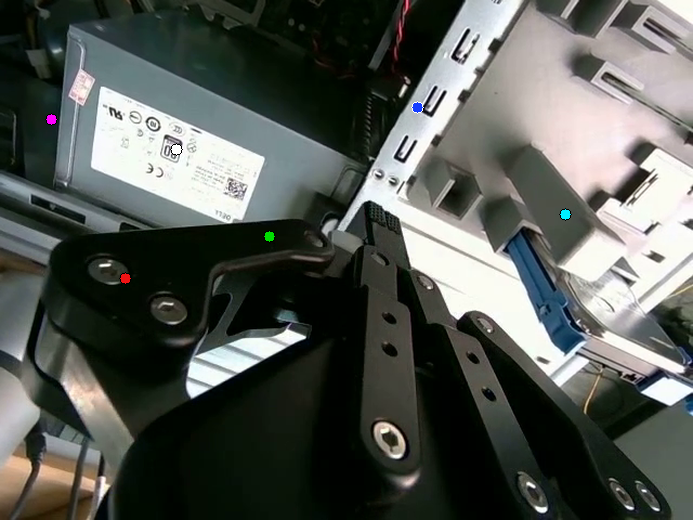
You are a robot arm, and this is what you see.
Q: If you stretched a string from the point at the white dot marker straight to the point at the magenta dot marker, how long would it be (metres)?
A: 0.159 meters
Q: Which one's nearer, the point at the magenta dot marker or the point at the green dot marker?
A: the point at the green dot marker
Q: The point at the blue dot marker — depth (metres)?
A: 0.170 meters
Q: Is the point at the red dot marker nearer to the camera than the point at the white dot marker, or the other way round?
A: the point at the red dot marker
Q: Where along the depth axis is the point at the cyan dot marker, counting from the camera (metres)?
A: 0.257 meters
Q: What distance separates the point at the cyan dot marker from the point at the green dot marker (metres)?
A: 0.215 meters
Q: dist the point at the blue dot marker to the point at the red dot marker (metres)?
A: 0.133 meters
